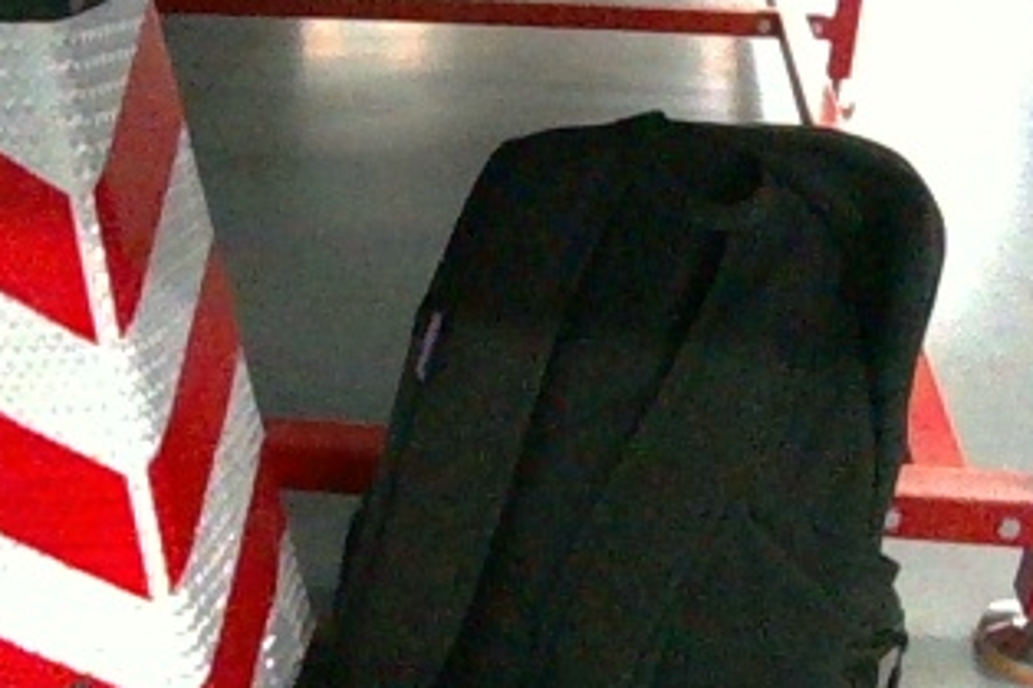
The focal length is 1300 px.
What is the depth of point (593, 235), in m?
0.669
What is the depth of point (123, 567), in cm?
62.7
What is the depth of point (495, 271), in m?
0.672
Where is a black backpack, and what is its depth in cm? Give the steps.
Position in the image: (593, 669)
Edges: (361, 513), (892, 586)
Span in the image = sqrt((892 - 361)^2 + (586 - 513)^2) = 536 px
Physical span: about 29.1 cm
Depth = focal length * physical span / span in the image = 1300 * 29.1 / 536 = 70.6 cm
